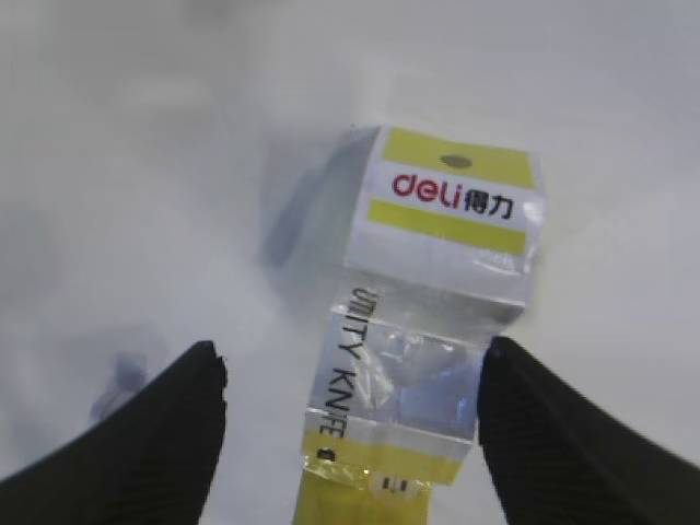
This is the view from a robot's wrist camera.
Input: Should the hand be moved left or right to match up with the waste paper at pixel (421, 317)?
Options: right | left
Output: right
